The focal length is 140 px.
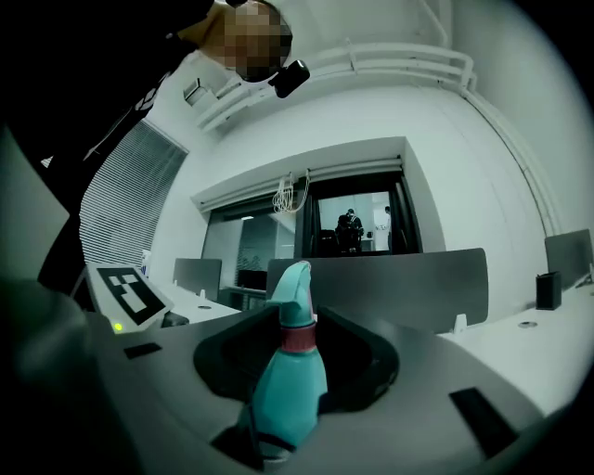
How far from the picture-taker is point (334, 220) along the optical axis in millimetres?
1186

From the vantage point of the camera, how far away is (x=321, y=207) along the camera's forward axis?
125.3cm

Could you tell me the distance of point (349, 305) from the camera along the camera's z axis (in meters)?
0.399

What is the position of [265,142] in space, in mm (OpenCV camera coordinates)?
(-288, -886, 1122)

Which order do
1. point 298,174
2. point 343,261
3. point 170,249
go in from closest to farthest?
1. point 343,261
2. point 298,174
3. point 170,249

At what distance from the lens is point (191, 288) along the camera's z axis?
2.771ft

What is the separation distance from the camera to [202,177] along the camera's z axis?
1.466 metres

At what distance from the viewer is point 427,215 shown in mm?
573

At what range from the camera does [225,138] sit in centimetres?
160.1

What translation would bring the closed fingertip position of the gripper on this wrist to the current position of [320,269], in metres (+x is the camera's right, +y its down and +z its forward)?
(0.085, 0.049, 0.361)

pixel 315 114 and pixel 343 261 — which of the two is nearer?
pixel 343 261

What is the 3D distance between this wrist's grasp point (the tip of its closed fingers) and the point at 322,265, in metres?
0.375

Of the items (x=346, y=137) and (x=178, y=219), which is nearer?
(x=346, y=137)

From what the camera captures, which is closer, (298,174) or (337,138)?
(337,138)

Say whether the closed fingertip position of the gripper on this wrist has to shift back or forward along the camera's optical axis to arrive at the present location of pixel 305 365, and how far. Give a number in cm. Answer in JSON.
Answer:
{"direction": "back", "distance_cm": 2.6}

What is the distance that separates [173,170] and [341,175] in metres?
1.826

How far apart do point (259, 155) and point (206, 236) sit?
1.277m

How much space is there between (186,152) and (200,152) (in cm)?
21.6

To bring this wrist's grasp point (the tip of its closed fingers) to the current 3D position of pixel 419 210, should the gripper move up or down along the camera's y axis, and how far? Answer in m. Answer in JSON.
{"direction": "up", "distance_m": 0.223}

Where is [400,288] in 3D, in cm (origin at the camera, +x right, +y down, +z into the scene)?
(29.8, 14.1, 34.5)

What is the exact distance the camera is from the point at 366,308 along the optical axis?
1.231 feet

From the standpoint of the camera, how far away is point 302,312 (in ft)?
0.294

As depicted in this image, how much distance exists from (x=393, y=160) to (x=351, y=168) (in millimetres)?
306

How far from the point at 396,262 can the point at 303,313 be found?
40.4cm

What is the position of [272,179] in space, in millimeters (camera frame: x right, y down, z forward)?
(-214, -512, 1138)

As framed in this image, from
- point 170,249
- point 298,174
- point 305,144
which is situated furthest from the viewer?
point 170,249

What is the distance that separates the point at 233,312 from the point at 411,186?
1226mm
